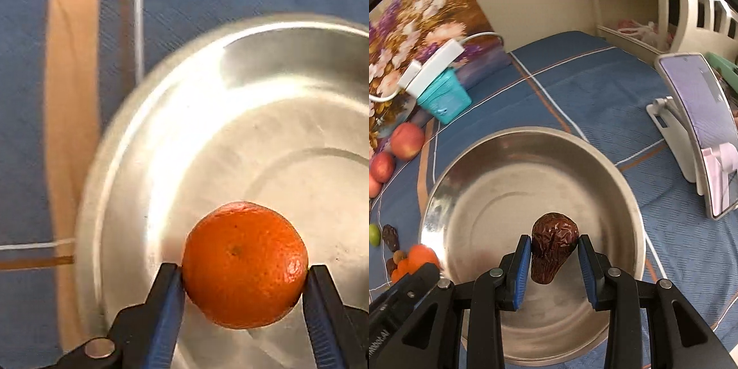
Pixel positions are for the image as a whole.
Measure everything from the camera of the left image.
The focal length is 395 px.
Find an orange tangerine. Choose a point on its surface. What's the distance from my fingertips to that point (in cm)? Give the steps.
Where the fingertips would meet: pixel (237, 271), depth ≈ 13.1 cm
Orange tangerine: pixel (243, 264), depth ≈ 10.6 cm
Forward = object depth − fingertip depth = 10.6 − 13.1 = -2.5 cm
Right of the fingertips ≈ 0.2 cm
Down from the fingertips ≈ -0.8 cm
Distance = √(forward² + right² + down²) = √((-2.5)² + 0.2² + (-0.8)²) = 2.6 cm
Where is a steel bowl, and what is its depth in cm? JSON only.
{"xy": [360, 77], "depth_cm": 20.5}
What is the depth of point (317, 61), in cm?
19.6
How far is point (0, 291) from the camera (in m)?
0.134
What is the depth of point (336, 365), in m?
0.075
